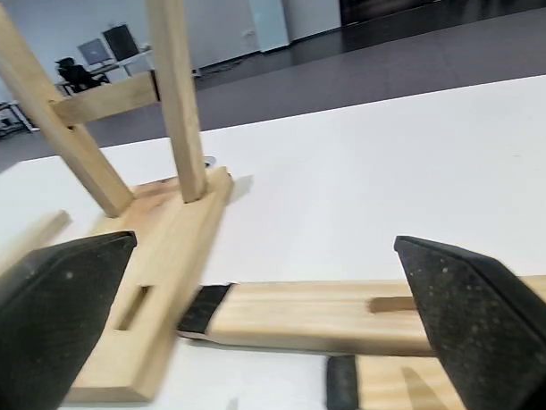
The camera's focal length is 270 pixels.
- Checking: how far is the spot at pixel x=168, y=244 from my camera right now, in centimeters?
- 23 centimeters, roughly.
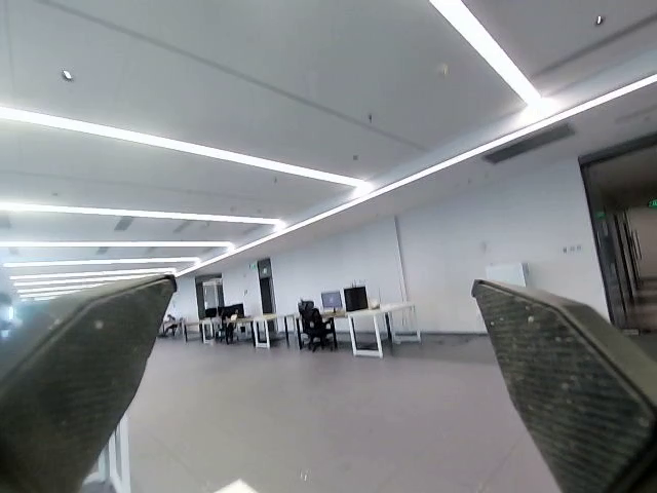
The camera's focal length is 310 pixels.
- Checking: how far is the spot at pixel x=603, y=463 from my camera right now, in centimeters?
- 5 centimeters, roughly.
